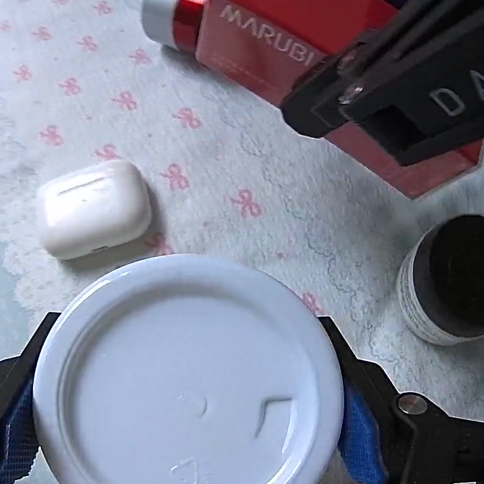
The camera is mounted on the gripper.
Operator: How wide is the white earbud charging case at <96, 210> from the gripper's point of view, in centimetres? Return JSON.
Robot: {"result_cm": 5.2}
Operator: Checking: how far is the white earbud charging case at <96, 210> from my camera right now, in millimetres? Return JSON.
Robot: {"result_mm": 180}
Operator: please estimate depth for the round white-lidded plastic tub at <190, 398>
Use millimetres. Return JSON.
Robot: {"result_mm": 83}
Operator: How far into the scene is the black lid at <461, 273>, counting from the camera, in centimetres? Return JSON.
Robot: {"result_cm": 13.0}
